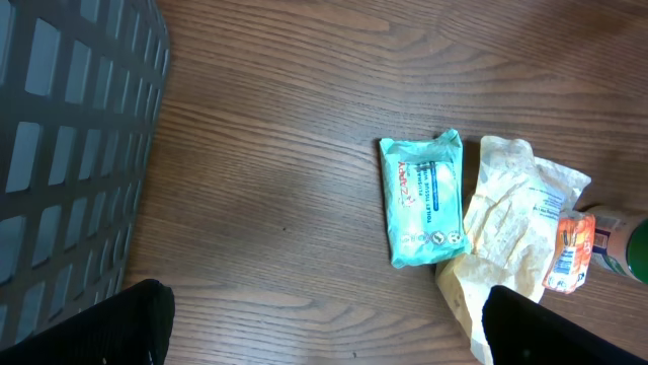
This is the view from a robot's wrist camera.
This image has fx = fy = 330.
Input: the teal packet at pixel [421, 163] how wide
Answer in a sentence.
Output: It measures about 0.070 meters.
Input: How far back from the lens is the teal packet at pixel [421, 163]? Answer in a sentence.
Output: That's 0.306 meters.
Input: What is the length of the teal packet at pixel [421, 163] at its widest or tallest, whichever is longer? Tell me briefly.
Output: 0.119 meters or so.
